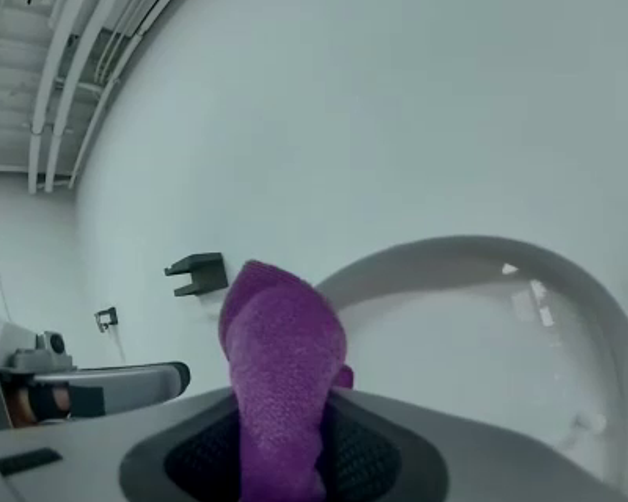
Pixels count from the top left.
From the spot at (x=156, y=286), how far is the cloth seen at (x=280, y=389), in centimeters? Number only. -> 92.9
So how far away from us is the spot at (x=178, y=189) in this picture, in centimeters? Number only. -> 69.8
Depth estimate for the cloth seen at (x=280, y=389), please. Use centimeters. Number only. -> 7.7
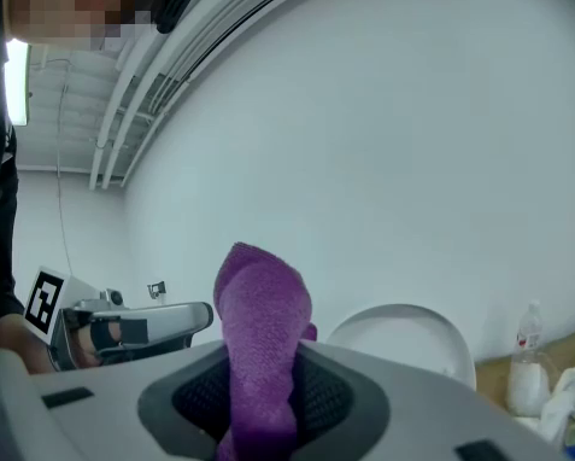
From the spot at (x=200, y=138), how far is the lid seen at (x=403, y=340), in centimeters? Number only. -> 131.4
So how far away from us is the lid seen at (x=403, y=340) in this picture, in centimeters? Number only. -> 30.9
Depth estimate for the spot at (x=157, y=101), please. Use centimeters. Number only. -> 113.0
